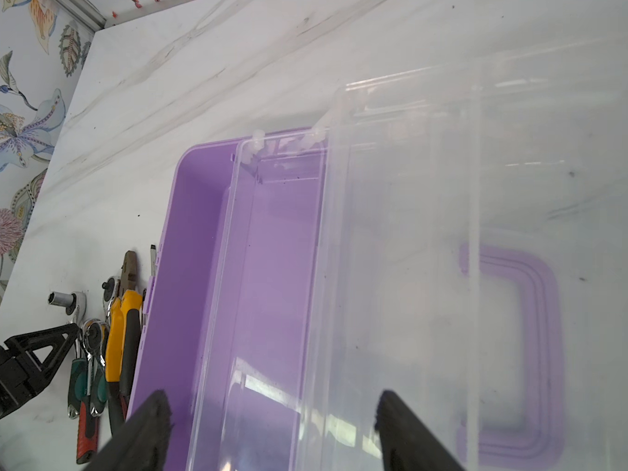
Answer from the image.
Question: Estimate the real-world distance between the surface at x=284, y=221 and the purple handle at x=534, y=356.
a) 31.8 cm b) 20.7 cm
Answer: b

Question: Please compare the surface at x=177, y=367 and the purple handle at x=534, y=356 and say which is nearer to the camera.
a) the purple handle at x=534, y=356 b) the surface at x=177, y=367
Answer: a

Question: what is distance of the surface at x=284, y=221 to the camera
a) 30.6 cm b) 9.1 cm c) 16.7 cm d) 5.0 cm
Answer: a

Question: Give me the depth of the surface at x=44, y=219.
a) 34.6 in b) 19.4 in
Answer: b

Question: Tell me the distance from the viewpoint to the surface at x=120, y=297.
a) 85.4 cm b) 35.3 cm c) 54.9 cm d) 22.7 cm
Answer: b

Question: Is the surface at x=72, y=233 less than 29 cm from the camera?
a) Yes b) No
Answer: b

